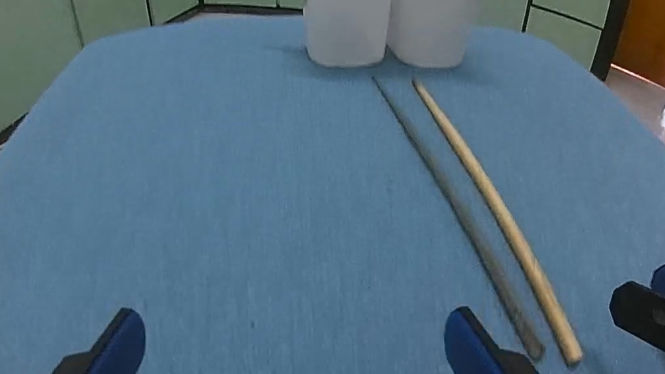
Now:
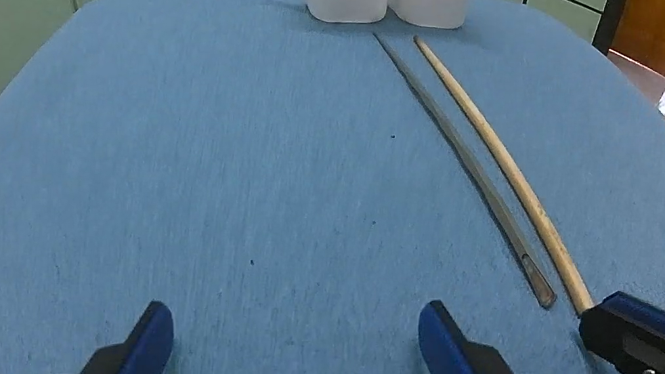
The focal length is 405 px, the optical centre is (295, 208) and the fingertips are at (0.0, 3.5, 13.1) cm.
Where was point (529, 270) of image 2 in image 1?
[519, 324]
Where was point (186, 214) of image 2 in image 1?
[189, 270]
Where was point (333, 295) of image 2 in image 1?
[331, 353]
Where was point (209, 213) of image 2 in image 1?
[211, 268]
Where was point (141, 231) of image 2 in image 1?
[146, 284]
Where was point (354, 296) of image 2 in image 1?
[351, 354]
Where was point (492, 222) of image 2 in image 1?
[484, 276]
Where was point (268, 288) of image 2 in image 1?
[268, 347]
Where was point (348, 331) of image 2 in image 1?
out of view
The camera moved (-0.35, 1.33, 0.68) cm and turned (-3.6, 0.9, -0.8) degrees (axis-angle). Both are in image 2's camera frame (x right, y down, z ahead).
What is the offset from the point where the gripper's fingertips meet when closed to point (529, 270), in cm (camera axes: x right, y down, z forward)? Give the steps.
In image 1: (519, 324)
Lens distortion: too large to triangulate
Estimated depth: about 14.3 cm
Right of the camera: about 9.5 cm
Down from the camera: about 2.5 cm
From the fingertips = (right, down, depth) - fingertips = (9.5, 2.5, 14.3) - (0.0, 3.5, 13.1) = (9.5, -1.0, 1.2) cm
Between the fingers? no
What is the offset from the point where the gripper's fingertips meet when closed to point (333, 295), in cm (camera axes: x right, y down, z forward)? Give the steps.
In image 1: (331, 353)
Lens distortion: too large to triangulate
Estimated depth: about 14.1 cm
Right of the camera = (x - centre x) * depth / focal length = (333 - 295) * 14.1 / 405 = 1.3 cm
Down from the camera = (y - centre y) * depth / focal length = (295 - 208) * 14.1 / 405 = 3.0 cm
From the fingertips = (right, down, depth) - fingertips = (1.3, 3.0, 14.1) - (0.0, 3.5, 13.1) = (1.3, -0.5, 1.0) cm
Between the fingers? maybe
